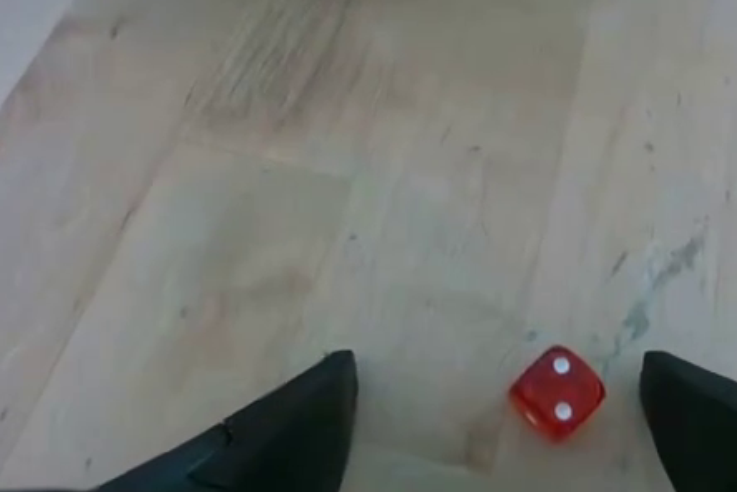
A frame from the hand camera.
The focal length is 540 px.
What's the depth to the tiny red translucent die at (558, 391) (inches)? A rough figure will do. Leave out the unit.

4

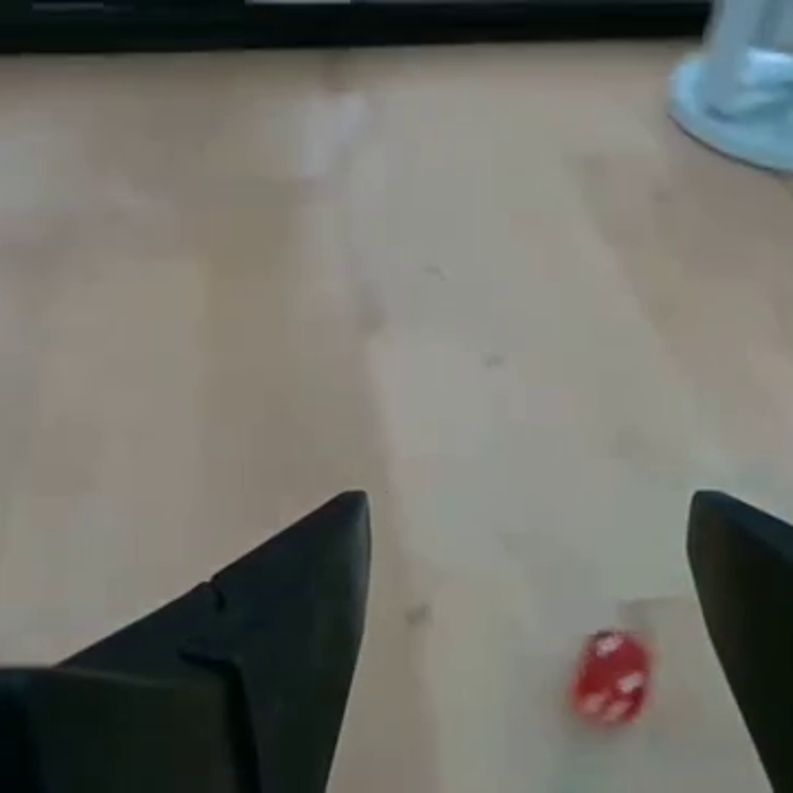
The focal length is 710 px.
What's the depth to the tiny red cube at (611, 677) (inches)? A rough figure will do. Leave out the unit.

6

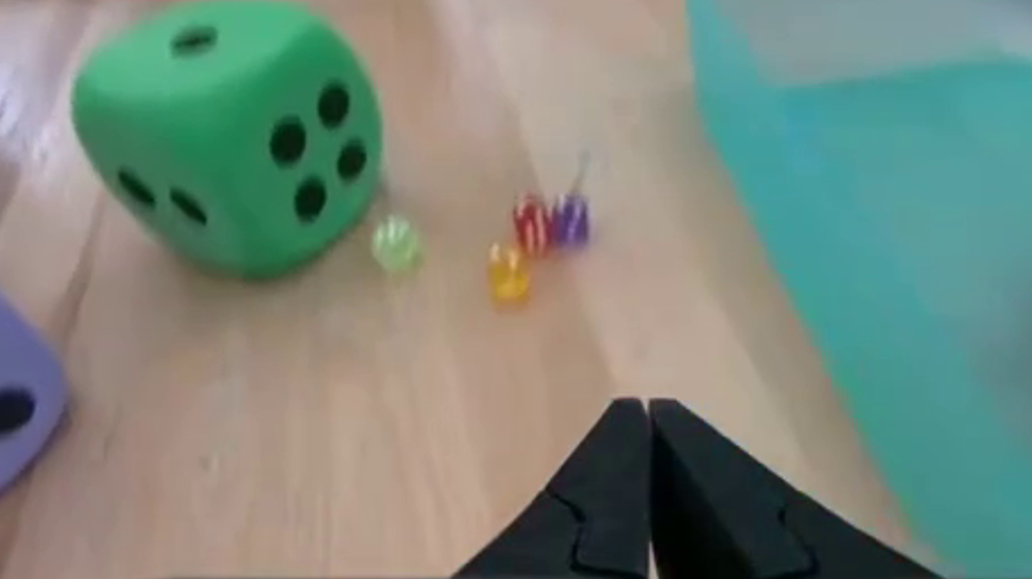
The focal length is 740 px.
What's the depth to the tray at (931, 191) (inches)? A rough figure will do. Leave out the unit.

12

